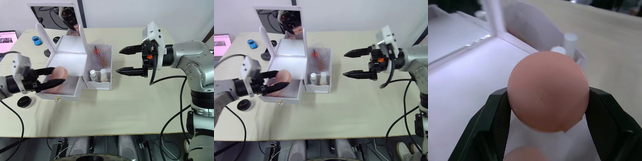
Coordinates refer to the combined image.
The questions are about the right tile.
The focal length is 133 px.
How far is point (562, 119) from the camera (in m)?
0.083
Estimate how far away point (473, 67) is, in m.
0.181
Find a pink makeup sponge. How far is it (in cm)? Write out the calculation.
Pixel: (548, 90)
Edges: (507, 91), (588, 91)
Size in the image = 588 - 507 = 81 px
Physical size ≈ 5.4 cm
Depth = focal length × physical size / size in the image = 133 × 5.4 / 81 = 8.9 cm
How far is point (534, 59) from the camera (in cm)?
9.2
